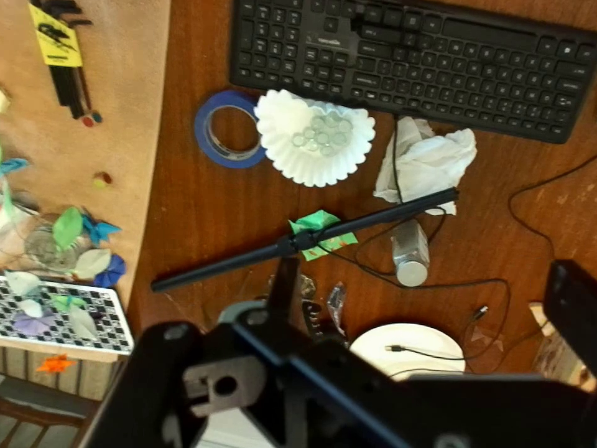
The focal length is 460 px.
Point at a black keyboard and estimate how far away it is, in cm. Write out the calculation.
Position in the image: (485, 70)
Opposite edges: (233, 25), (587, 89)
Size in pixels = sqrt((587 - 233)^2 + (89 - 25)^2) = 360 px
True size ≈ 44.4 cm
Depth = focal length * true size / size in pixels = 460 * 44.4 / 360 = 56.7 cm
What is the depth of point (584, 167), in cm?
64.0
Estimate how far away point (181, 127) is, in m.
0.65
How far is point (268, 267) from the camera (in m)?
0.77
